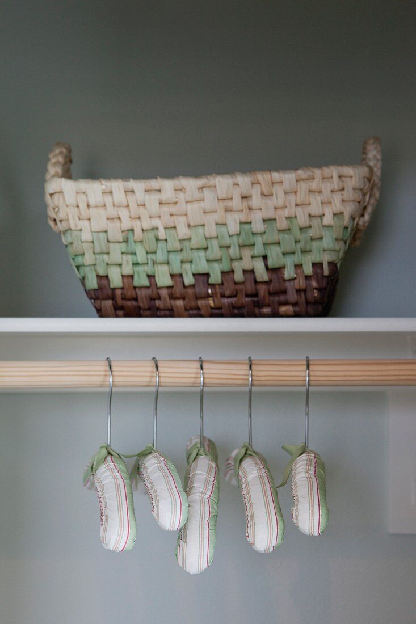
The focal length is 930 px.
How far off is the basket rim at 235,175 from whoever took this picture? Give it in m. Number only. 1.069
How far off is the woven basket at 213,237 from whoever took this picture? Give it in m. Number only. 1.077
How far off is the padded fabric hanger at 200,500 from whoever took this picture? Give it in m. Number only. 1.013
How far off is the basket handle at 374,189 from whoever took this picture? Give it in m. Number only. 1.131
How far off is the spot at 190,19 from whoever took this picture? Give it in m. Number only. 1.360
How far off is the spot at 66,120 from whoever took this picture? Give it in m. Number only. 1.346
